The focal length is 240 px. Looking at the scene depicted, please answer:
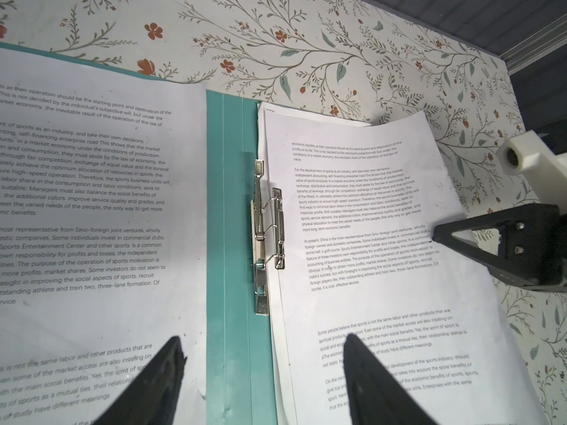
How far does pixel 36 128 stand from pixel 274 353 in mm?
253

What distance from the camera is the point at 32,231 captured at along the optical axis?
150mm

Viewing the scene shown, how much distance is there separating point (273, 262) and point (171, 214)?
3.90 inches

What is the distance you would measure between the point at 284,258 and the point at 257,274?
0.031m

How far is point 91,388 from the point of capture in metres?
0.149

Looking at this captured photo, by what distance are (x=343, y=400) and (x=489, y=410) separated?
159 mm

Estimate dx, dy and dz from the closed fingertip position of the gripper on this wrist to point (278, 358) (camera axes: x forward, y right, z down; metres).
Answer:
(0.116, 0.004, 0.069)

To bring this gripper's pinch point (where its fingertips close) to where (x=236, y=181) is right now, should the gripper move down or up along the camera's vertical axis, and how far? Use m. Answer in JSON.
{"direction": "up", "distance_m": 0.079}

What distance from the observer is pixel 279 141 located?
0.255m

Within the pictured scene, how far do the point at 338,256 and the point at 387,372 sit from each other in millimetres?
185

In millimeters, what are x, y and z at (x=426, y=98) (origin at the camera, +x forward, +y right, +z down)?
(405, 227, -172)

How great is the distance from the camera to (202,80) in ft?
0.768

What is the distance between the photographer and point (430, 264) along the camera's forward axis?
0.292m

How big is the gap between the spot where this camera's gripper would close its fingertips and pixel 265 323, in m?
0.126

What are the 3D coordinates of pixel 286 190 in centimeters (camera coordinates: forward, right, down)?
(24.8, 0.2, -2.1)

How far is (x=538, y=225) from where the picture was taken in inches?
9.00

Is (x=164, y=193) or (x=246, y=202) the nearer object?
(x=164, y=193)

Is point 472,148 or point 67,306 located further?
point 472,148

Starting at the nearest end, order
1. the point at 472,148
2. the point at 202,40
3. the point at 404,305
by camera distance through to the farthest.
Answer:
the point at 202,40
the point at 404,305
the point at 472,148

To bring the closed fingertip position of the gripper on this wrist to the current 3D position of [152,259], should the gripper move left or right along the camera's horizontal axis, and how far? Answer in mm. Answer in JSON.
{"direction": "left", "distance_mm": 95}

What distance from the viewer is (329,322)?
239 millimetres

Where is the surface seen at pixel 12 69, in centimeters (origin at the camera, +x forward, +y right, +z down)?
(16.2, -20.5, -10.1)

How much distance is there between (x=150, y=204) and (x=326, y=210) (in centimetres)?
17.4

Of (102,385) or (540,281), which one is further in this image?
(540,281)

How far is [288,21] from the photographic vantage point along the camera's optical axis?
30.4 cm

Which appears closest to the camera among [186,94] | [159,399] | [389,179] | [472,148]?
[159,399]

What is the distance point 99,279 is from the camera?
0.533ft
